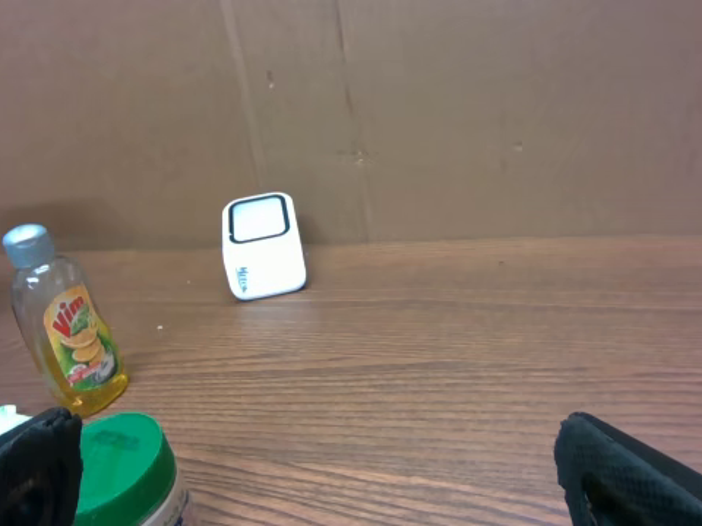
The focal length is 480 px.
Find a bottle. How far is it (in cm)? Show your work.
Position in the image: (63, 328)
Opposite edges: (18, 227), (100, 410)
Size in pixels = √((100 - 18)² + (410 - 227)²) = 201 px
Actual size ≈ 16.6 cm
Depth = focal length · actual size / size in pixels = 480 · 16.6 / 201 = 39.6 cm
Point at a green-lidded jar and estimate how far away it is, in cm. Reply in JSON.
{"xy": [135, 496], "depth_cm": 22.6}
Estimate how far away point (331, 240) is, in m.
0.676
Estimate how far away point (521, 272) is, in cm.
51.5
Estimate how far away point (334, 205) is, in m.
0.651
